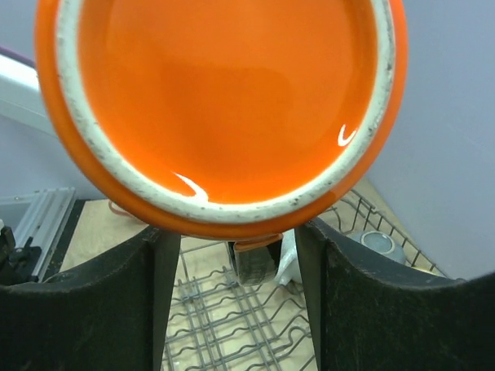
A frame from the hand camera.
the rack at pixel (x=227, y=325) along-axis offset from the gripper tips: 5.6 centimeters
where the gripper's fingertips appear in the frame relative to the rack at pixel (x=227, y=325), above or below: above
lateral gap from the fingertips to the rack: left by 1.7 centimeters
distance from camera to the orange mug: 6.9 centimeters
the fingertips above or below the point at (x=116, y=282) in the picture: above
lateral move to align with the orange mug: left by 0.2 centimeters
